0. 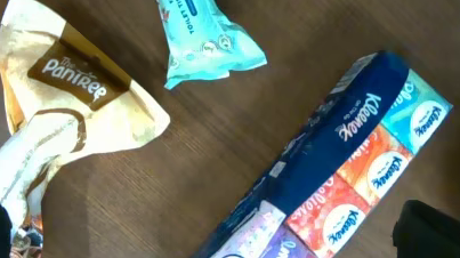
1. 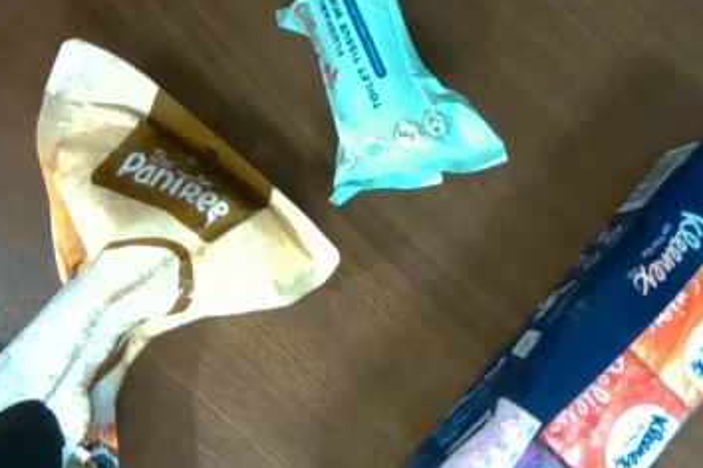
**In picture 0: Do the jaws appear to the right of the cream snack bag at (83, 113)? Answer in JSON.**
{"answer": true}

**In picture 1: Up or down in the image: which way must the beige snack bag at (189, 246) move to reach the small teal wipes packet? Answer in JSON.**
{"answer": "up"}

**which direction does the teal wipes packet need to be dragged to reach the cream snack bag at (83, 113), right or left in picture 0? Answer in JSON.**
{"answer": "left"}

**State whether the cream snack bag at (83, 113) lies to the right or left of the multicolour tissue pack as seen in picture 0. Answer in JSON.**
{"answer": "left"}

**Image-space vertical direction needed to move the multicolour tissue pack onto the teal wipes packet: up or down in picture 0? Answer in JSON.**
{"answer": "up"}

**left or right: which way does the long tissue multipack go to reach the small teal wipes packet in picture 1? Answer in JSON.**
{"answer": "left"}

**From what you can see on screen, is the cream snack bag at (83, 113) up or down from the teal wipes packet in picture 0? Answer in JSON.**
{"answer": "down"}

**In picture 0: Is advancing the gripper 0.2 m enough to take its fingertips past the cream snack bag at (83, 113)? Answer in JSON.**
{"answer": true}

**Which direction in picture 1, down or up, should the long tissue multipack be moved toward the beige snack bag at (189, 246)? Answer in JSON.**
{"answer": "up"}

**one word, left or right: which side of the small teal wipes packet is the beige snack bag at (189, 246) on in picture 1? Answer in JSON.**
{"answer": "left"}

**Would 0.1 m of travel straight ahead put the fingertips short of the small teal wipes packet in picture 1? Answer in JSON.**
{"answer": true}

